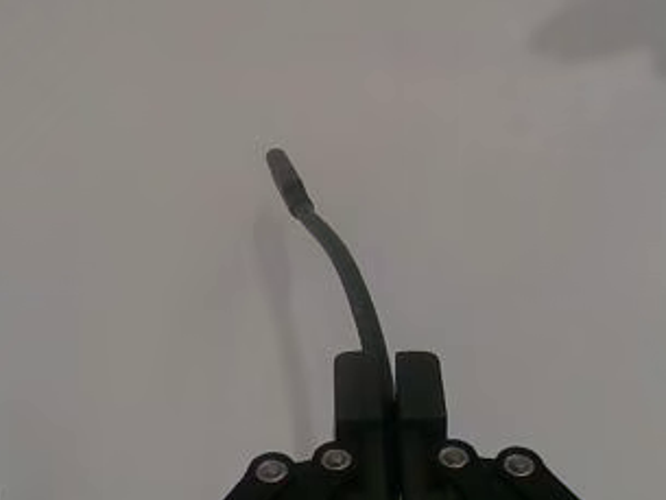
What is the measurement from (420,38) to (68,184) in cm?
14.5

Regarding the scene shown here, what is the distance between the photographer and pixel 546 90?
0.288m

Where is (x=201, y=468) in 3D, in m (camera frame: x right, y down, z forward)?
(-0.037, 0.061, 0.240)

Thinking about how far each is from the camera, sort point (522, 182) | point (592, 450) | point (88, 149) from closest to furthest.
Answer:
point (592, 450), point (522, 182), point (88, 149)

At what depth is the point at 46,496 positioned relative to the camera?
0.247 meters

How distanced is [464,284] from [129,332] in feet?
0.356

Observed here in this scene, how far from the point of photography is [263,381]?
252mm

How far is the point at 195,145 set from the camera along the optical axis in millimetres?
325

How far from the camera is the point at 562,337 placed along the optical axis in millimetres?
233

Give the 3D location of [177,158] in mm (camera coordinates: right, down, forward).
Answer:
(-58, -34, 324)

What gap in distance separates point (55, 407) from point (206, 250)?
70 mm

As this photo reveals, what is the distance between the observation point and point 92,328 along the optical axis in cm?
28.4

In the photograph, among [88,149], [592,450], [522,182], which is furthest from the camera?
[88,149]

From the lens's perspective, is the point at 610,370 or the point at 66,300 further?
the point at 66,300

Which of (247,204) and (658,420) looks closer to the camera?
(658,420)

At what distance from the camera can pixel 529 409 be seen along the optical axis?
0.223m

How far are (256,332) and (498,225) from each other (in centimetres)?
8.1

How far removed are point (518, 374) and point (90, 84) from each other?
232 millimetres

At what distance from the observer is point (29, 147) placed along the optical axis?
35.5 centimetres

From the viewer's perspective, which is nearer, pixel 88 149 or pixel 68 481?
pixel 68 481

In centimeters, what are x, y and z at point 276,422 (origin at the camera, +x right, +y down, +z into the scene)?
(-1.6, 4.9, 24.3)

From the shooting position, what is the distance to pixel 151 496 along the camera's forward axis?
0.779 feet

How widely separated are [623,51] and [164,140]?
17.0 cm
